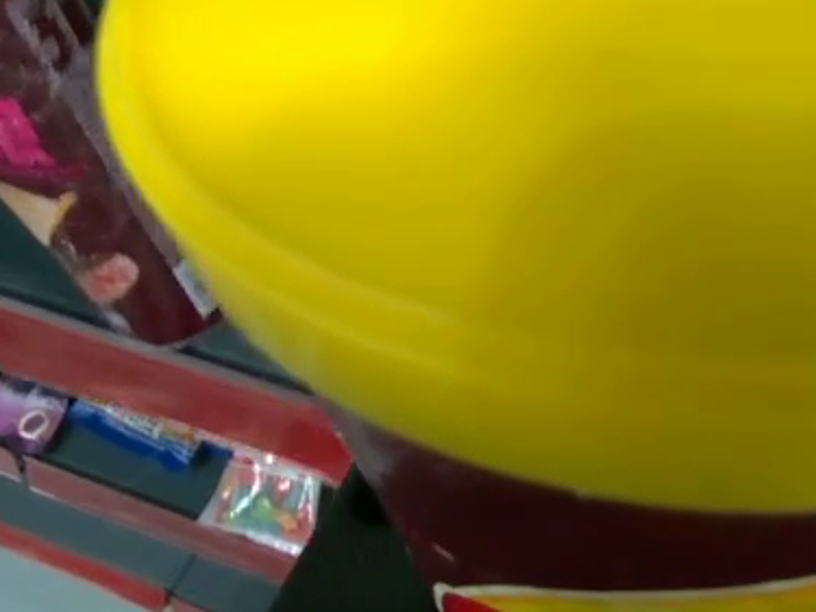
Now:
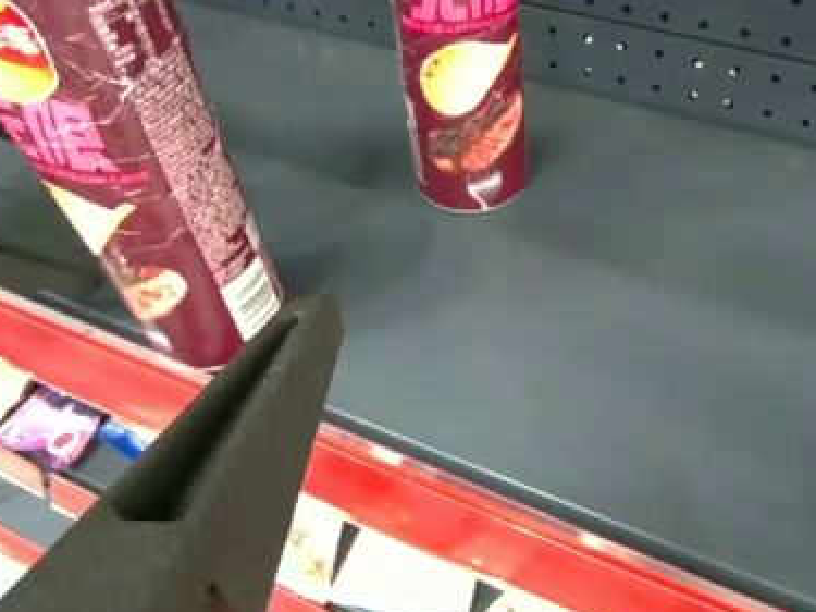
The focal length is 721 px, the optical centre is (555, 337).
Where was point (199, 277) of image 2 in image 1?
[150, 261]
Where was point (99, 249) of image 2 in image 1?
[46, 239]
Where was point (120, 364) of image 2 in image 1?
[84, 348]
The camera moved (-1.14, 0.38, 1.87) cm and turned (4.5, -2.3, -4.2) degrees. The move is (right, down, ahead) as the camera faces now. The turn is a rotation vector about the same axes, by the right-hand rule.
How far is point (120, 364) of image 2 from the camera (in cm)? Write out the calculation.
Same point in image 1: (84, 348)
Lens distortion: small
With the camera's turn undone = (84, 348) rotated by (-4.5, 2.3, 4.2) degrees = (122, 371)
Disparity in y = 371 - 364 = 7 px, too small to triangulate
Estimated depth ~ 34.5 cm
